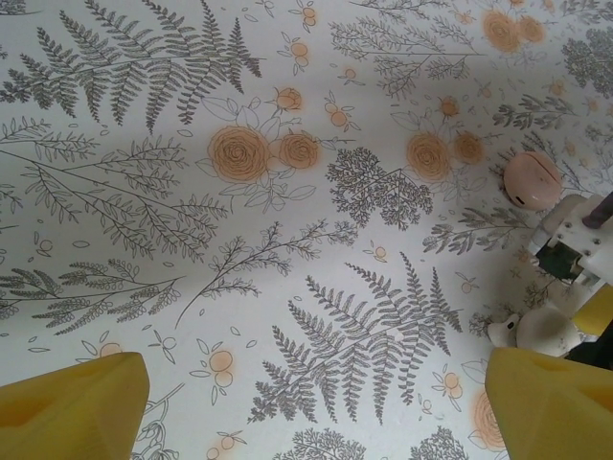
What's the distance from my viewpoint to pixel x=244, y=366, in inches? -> 8.5 inches
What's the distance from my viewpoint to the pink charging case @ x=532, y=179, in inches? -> 11.5 inches
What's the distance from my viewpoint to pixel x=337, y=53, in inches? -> 11.4 inches
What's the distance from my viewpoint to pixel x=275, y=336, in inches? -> 8.9 inches
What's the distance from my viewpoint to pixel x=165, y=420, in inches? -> 7.8 inches
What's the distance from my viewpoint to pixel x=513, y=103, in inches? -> 13.3 inches
